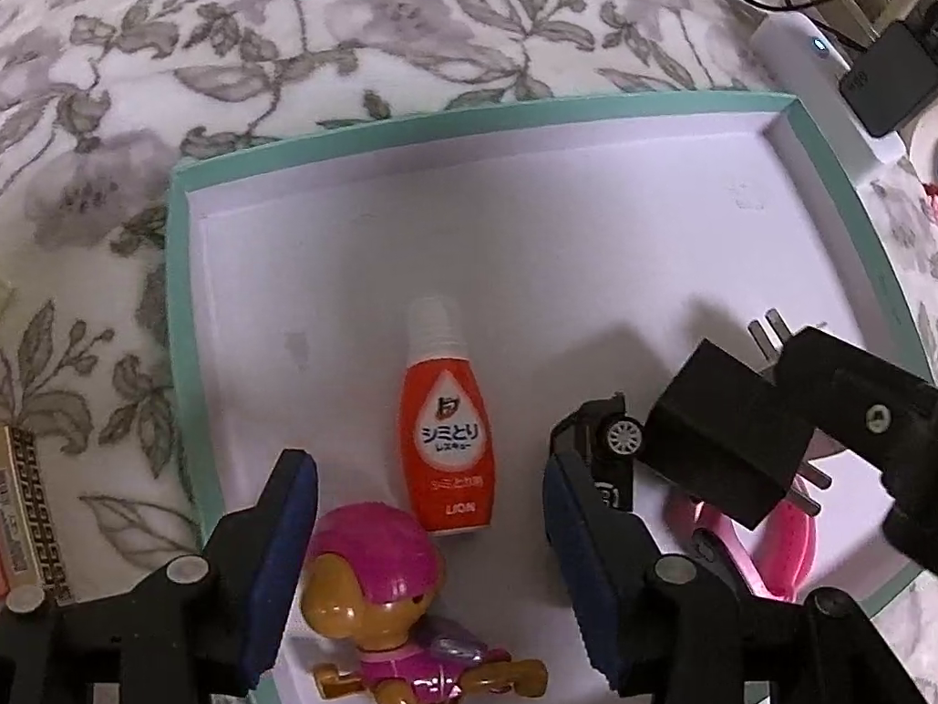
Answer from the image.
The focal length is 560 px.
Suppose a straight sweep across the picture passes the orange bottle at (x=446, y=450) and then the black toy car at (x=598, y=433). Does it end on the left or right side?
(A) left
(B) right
(B)
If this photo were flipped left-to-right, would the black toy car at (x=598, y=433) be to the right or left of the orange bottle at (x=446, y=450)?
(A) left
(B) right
(A)
